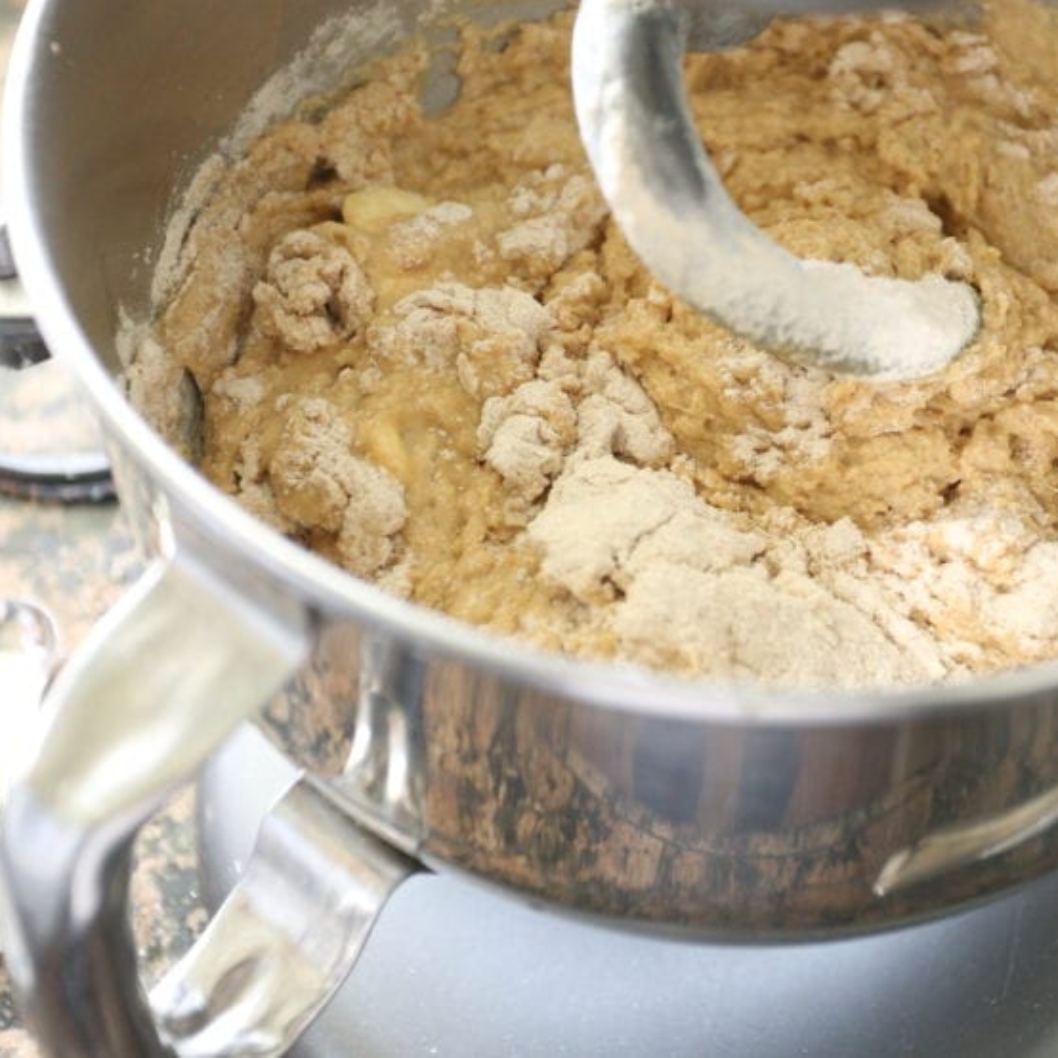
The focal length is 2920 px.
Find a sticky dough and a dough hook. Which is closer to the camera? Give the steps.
Sticky dough: pixel (684, 438), depth: about 55.1 cm
Dough hook: pixel (703, 214), depth: about 46.4 cm
Compare the depths: 46.4 < 55.1
Answer: dough hook
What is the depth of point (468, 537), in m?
0.529
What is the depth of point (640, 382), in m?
0.555
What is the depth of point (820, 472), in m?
0.542
